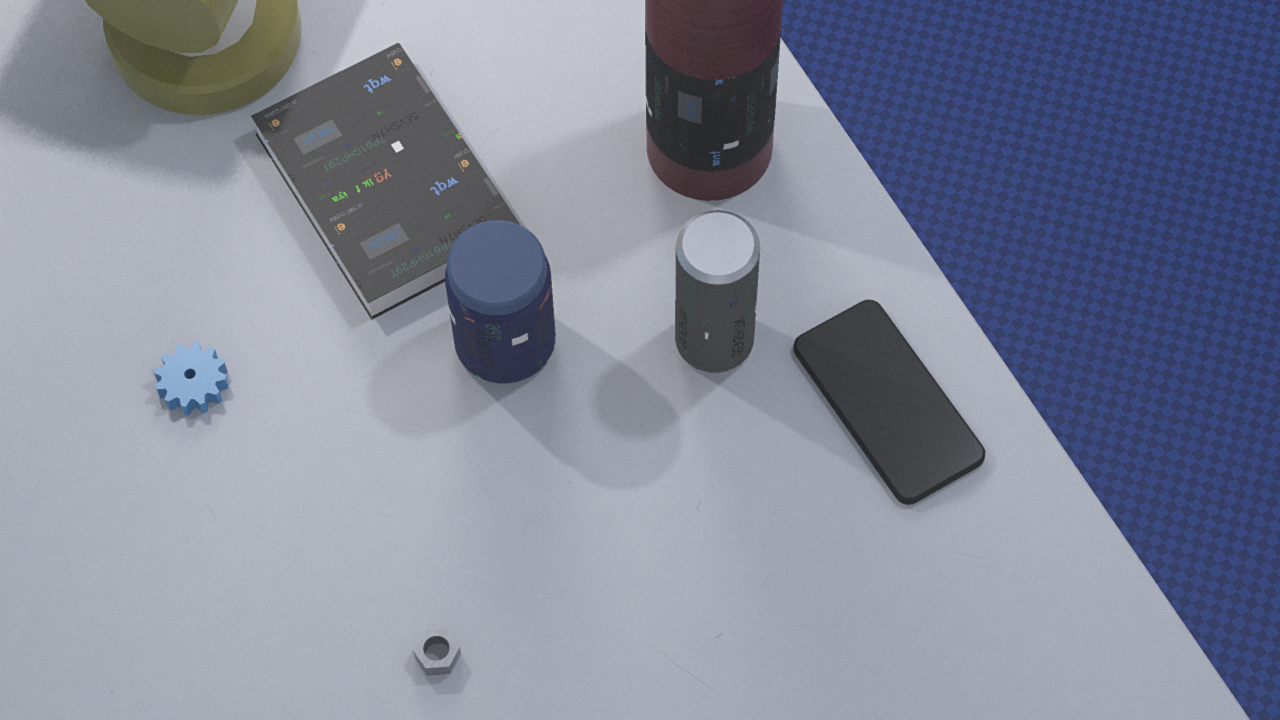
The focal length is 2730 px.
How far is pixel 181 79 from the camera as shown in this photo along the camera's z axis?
1887mm

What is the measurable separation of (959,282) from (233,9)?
1213mm

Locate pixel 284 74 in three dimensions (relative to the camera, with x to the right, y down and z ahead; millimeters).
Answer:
(-251, -201, 1924)

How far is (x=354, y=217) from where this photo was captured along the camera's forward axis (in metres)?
1.849

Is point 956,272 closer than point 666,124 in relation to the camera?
No

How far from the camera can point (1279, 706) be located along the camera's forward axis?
2.664 meters

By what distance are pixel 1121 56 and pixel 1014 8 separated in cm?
13.0

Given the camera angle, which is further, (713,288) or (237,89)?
(237,89)

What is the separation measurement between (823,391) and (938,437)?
3.23 inches

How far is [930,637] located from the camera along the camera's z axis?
5.700 feet

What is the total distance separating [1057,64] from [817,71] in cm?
26.4

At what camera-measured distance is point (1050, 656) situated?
5.679 feet

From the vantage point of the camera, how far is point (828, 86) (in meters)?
2.985

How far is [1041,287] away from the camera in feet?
9.423

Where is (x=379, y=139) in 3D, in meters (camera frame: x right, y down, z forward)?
(-0.179, -0.151, 1.876)

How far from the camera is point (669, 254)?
186.3 cm

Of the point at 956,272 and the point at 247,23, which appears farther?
the point at 956,272
